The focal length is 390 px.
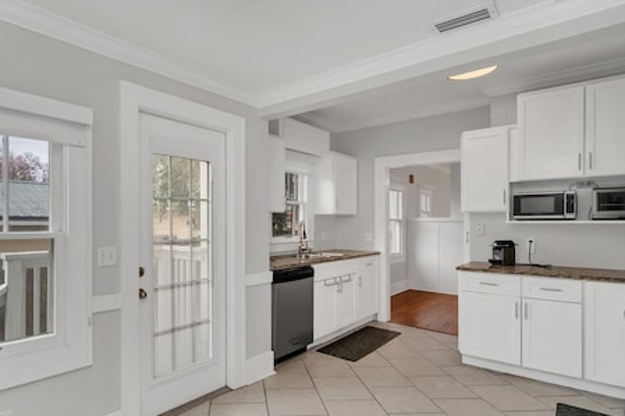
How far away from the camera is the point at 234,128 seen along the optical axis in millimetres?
3217

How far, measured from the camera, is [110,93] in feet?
7.52

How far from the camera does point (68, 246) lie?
6.68 feet

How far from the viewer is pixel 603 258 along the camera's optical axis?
3.86 metres

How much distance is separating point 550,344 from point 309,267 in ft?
6.93

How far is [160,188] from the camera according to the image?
2721 millimetres

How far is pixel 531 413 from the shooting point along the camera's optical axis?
2.98 meters

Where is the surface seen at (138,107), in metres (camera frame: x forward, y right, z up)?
(2.46, -1.16, 0.67)

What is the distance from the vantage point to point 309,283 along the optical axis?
4020 mm

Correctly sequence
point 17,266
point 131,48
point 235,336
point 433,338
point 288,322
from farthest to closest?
point 433,338 > point 288,322 > point 235,336 > point 131,48 > point 17,266

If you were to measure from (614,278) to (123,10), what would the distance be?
12.7 ft

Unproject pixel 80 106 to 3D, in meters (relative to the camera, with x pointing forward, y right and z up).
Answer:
(2.11, -1.36, 0.59)

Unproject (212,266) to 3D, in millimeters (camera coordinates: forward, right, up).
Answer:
(3112, -842, -483)

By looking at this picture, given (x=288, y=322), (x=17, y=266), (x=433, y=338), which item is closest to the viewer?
(x=17, y=266)

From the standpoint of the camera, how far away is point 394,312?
19.5ft

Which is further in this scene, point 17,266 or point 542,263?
point 542,263

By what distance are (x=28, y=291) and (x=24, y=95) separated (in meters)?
1.04

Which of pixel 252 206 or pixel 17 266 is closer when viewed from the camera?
pixel 17 266

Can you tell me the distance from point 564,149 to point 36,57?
406 centimetres

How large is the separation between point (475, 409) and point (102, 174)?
307 cm

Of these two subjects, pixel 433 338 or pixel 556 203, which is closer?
pixel 556 203

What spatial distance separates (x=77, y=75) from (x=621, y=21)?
2888 mm

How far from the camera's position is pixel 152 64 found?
2.54 metres
